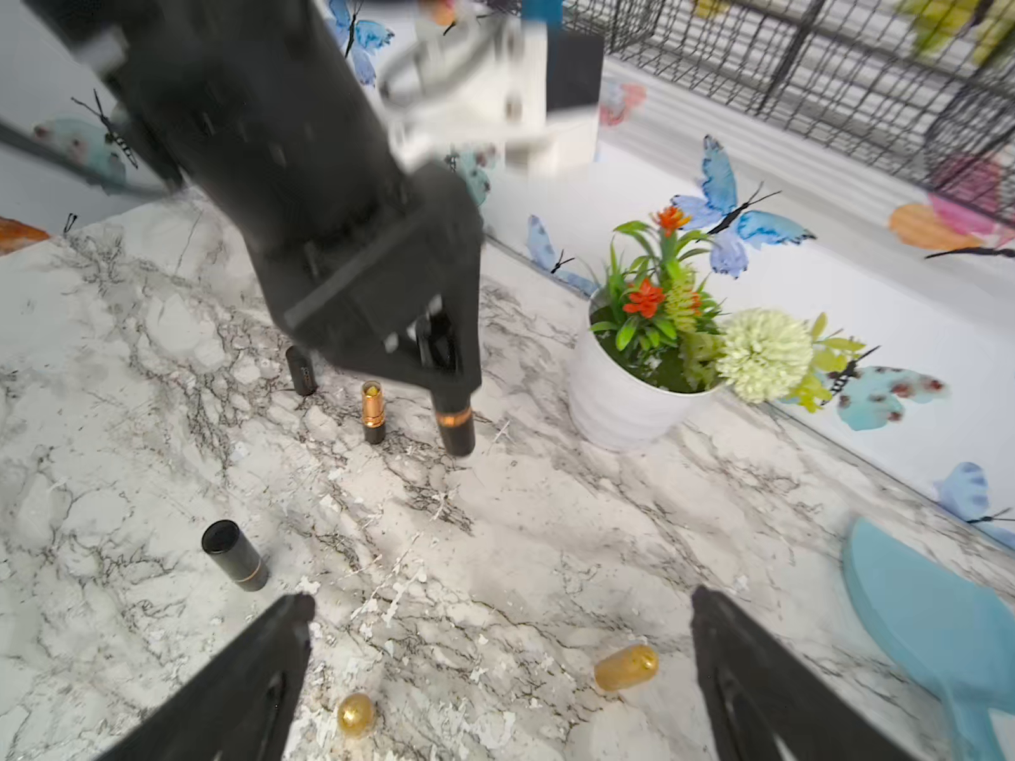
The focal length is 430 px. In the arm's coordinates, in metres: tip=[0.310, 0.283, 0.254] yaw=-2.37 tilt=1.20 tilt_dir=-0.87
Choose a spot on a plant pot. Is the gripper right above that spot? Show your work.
Plant pot: at (623, 413)
Where the gripper would land: (426, 728)
Offset right in the picture ≈ 0.138 m
Offset up in the picture ≈ 0.192 m
Picture right, in the arm's axes = (cos(yaw), sin(yaw)) = (cos(-2.37), sin(-2.37)) = (-0.717, -0.697)
Picture up, in the arm's axes = (-sin(yaw), cos(yaw)) = (0.697, -0.717)
Move = offset right × picture right + offset up × picture up = 0.138 × (-0.717, -0.697) + 0.192 × (0.697, -0.717) = (0.035, -0.234) m
Goal = tip + move = (0.310, 0.283) + (0.035, -0.234) = (0.345, 0.049) m
Length of the move = √(0.035² + (-0.234)²) = 0.237 m
Lined up (within 0.02 m)? 0.237 ≥ 0.02, so no
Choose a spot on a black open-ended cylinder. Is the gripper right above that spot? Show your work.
Black open-ended cylinder: at (226, 545)
Where the gripper would land: (426, 728)
Offset right in the picture ≈ -0.126 m
Offset up in the picture ≈ 0.068 m
Picture right, in the arm's axes = (cos(yaw), sin(yaw)) = (cos(-2.37), sin(-2.37)) = (-0.717, -0.697)
Picture up, in the arm's axes = (-sin(yaw), cos(yaw)) = (0.697, -0.717)
Move = offset right × picture right + offset up × picture up = -0.126 × (-0.717, -0.697) + 0.068 × (0.697, -0.717) = (0.138, 0.039) m
Goal = tip + move = (0.310, 0.283) + (0.138, 0.039) = (0.448, 0.322) m
Length of the move = √(0.138² + 0.039²) = 0.143 m
Lined up (within 0.02 m)? 0.143 ≥ 0.02, so no
